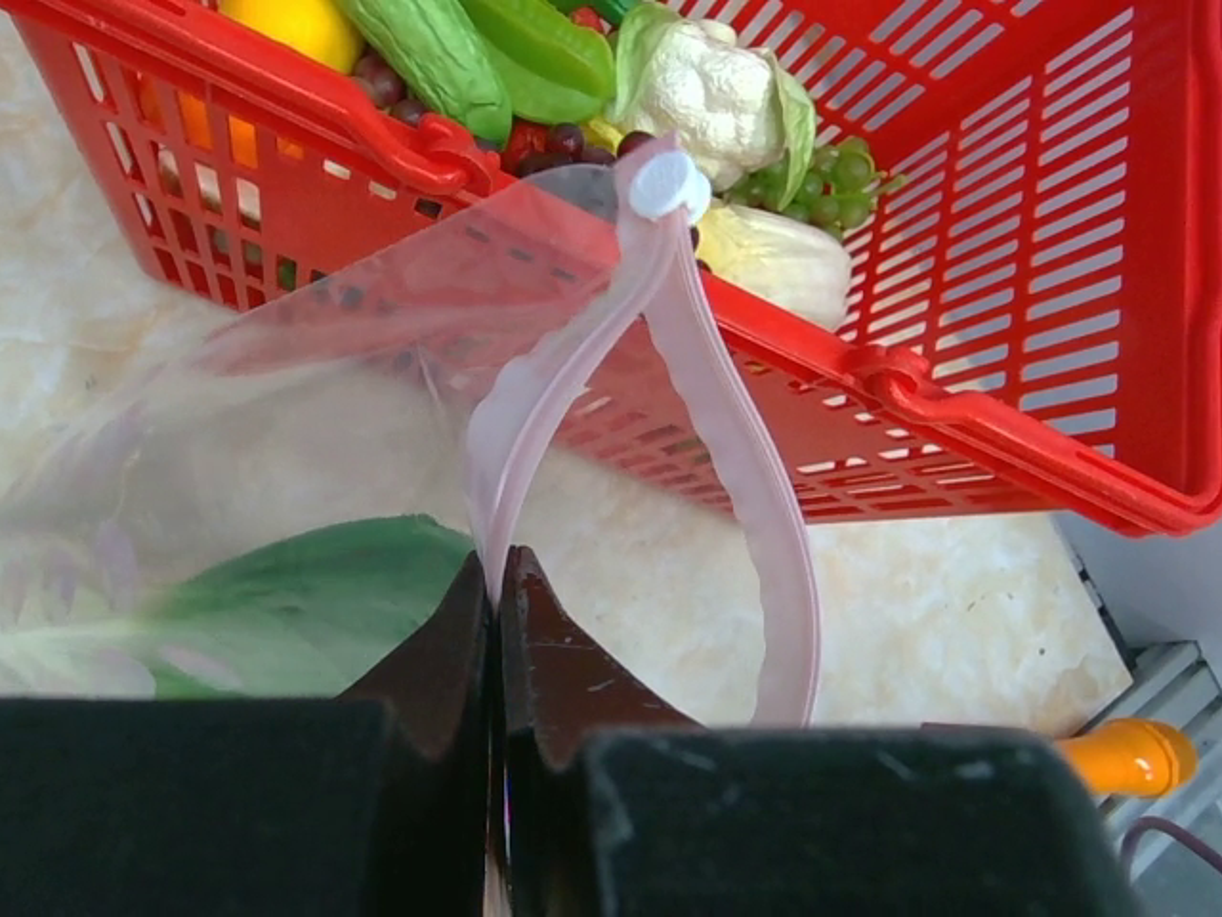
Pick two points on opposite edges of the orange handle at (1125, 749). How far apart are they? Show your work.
True span ≈ 4.6 cm
Edges: (1125, 719), (1125, 793)
Apparent span = 793 − 719 = 74 px
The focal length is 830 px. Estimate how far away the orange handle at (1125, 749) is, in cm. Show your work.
Depth = focal length × true span ÷ apparent span = 830 × 4.6 ÷ 74 = 51.6 cm
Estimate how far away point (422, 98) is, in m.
0.391
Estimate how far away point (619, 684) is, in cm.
8.7
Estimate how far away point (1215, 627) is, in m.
0.589
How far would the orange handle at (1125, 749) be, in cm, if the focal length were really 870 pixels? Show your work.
Depth = focal length × true span ÷ apparent span = 870 × 4.6 ÷ 74 = 54.1 cm
